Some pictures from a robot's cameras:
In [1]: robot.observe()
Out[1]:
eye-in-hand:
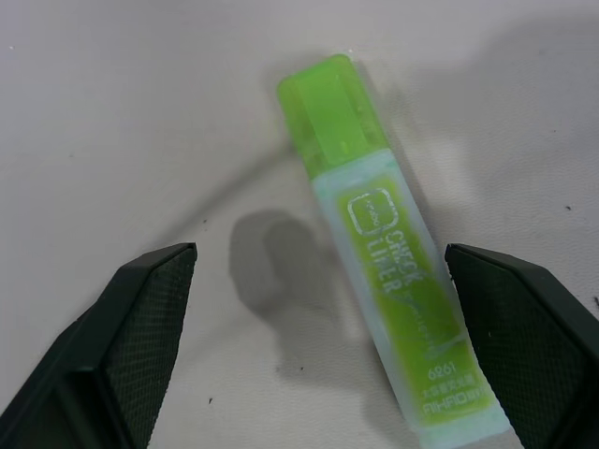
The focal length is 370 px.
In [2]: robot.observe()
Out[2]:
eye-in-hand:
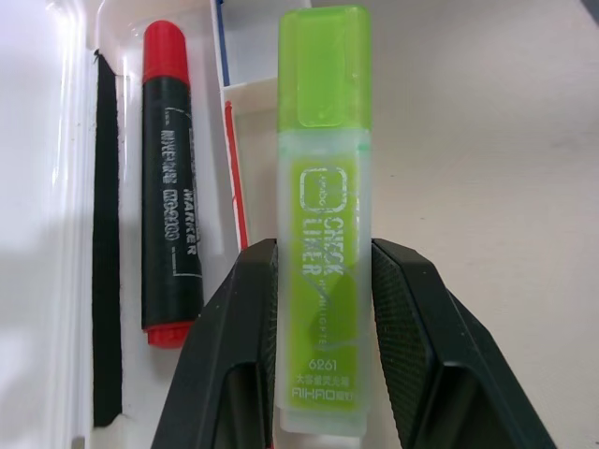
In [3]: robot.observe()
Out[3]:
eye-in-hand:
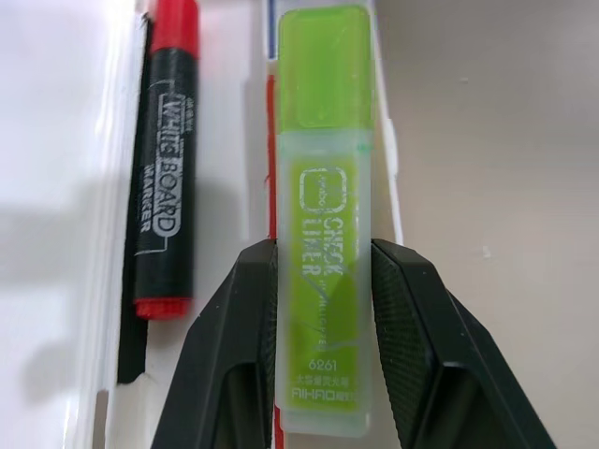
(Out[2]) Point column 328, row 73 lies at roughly ten centimetres from the camera.
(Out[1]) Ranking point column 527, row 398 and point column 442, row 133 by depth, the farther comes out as point column 442, row 133.
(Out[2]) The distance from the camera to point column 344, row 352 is nine centimetres.
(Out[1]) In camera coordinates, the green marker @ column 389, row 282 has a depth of ten centimetres.
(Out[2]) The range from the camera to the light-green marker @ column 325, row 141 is ten centimetres.
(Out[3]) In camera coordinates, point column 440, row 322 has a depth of seven centimetres.
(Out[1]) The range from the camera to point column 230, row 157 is twelve centimetres.
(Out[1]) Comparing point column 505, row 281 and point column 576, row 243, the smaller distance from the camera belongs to point column 505, row 281.
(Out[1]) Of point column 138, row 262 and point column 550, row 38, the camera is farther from point column 550, row 38.
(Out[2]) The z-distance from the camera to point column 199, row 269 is twelve centimetres.
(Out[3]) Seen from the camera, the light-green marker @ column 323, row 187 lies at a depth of nine centimetres.
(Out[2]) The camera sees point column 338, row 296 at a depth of nine centimetres.
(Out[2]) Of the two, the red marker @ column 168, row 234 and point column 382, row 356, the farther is the red marker @ column 168, row 234.
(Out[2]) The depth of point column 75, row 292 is eleven centimetres.
